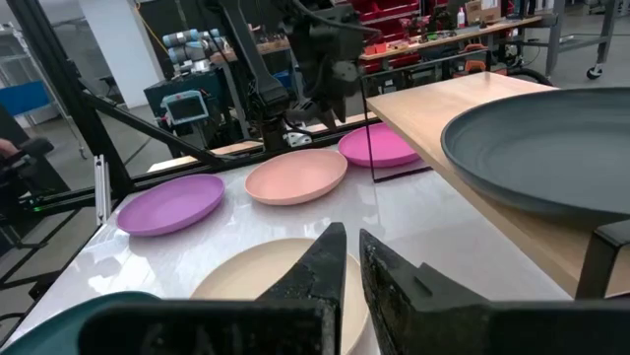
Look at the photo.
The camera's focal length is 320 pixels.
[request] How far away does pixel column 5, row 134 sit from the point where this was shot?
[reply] Around 94.0 in.
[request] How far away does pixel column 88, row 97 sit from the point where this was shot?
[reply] Around 23.5 in.
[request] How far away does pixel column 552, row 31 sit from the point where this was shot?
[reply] Around 116.7 in.
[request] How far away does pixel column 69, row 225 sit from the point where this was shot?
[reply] Around 97.5 in.
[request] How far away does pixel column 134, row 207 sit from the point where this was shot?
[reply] Around 22.8 in.
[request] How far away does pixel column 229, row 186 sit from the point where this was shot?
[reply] Around 25.1 in.
